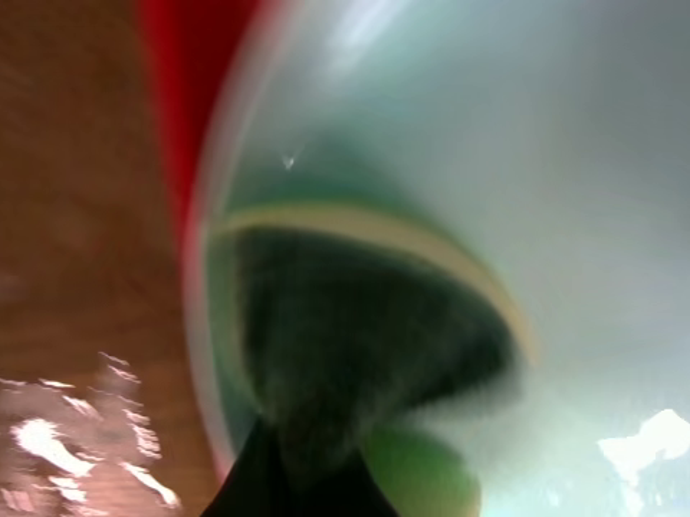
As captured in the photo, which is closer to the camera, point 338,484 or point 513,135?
point 338,484

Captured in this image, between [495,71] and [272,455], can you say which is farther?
[495,71]

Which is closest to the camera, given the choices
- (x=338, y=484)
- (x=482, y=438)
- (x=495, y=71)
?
(x=338, y=484)

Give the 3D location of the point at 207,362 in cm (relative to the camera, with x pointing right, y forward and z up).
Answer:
(-3.2, 10.7, -2.5)

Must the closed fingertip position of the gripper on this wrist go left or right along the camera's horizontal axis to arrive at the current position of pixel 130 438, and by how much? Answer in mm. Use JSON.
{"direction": "left", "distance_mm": 45}

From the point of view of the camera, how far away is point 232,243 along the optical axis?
0.329 ft

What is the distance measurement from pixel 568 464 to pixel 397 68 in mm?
97

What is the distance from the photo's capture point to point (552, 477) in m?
0.114

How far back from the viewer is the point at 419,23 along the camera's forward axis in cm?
9.0

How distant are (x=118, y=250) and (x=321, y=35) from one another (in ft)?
0.209

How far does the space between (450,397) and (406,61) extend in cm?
7.3

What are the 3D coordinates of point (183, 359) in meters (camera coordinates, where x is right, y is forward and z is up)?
(-0.038, 0.108, -0.024)

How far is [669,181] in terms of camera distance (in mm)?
97

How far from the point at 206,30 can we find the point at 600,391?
0.374 feet

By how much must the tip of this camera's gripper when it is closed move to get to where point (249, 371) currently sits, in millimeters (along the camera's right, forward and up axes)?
(-12, 8, 9)

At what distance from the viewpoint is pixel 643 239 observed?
0.100 meters

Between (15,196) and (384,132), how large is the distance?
0.083 metres

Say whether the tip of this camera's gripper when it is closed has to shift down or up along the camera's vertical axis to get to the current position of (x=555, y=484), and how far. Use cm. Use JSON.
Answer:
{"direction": "down", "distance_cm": 2.0}

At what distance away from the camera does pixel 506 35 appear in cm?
9.0

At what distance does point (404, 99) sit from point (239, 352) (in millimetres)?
64

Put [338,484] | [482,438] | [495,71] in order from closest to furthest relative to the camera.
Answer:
[338,484] → [495,71] → [482,438]

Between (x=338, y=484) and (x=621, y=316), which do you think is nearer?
(x=338, y=484)

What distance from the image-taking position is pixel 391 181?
9.7cm

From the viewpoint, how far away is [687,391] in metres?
0.107

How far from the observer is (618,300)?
103 millimetres

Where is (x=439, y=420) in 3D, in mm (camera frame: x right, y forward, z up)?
(22, 111, -38)

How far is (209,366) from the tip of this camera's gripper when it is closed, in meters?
0.028
